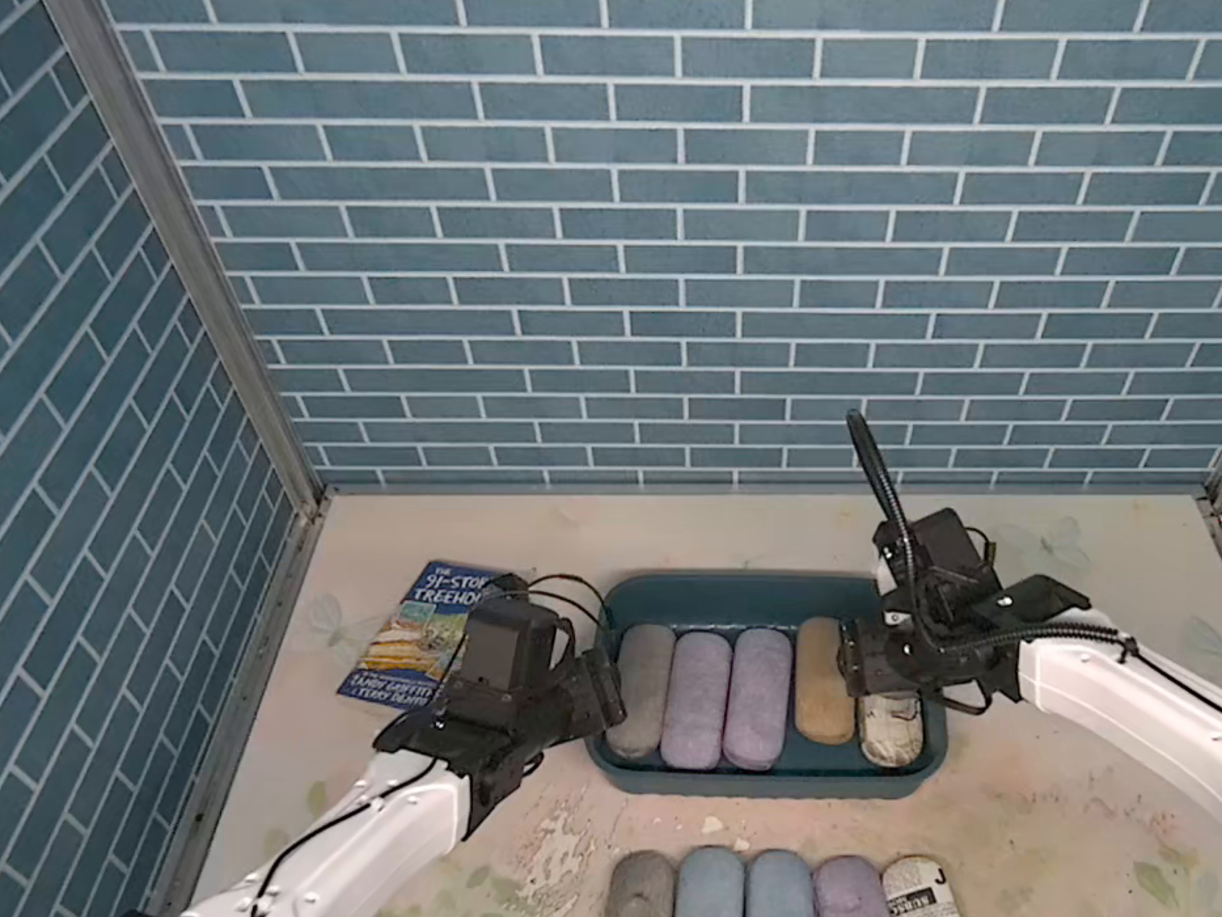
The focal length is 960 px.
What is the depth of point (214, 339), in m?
1.058
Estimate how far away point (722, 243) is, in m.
1.002
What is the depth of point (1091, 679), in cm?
58.8
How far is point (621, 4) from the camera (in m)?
0.826
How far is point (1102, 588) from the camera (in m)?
1.149
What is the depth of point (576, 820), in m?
0.950
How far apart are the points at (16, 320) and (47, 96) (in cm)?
20.5
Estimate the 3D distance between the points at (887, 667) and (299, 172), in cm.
74.2
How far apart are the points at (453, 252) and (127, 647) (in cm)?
50.3
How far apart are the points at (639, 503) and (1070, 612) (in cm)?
72.8
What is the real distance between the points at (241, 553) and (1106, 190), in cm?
102.2
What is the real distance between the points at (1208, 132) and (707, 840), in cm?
83.1
